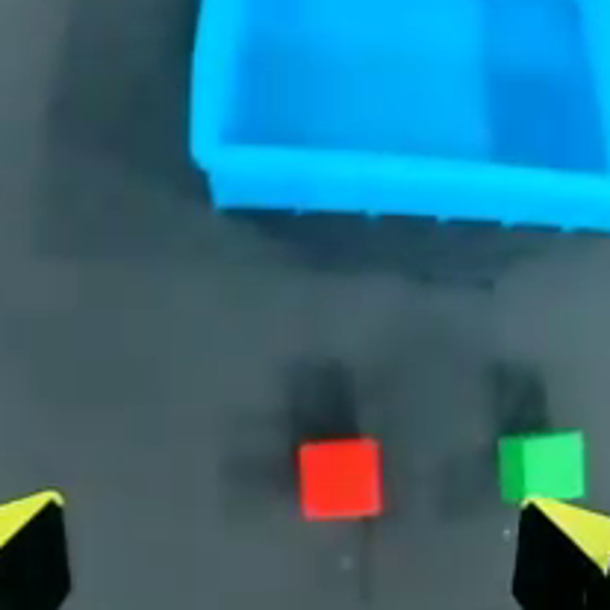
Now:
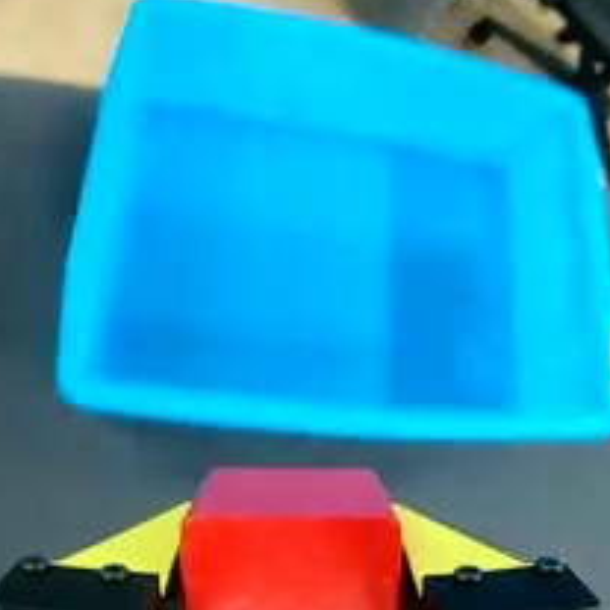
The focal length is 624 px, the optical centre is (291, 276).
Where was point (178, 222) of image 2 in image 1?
[289, 52]
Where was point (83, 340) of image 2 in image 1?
[216, 119]
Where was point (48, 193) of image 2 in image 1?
[170, 39]
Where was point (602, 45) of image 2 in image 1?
out of view
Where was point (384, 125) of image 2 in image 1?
out of view
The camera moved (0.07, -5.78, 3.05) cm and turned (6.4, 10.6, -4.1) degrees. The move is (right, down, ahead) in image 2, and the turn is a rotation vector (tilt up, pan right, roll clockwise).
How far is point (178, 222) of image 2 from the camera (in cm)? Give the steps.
Same point in image 1: (289, 52)
Lens distortion: too large to triangulate
Depth by eye ≈ 28.5 cm
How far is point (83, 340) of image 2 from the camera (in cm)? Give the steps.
Same point in image 1: (216, 119)
Lens distortion: too large to triangulate
Depth by eye ≈ 19.5 cm
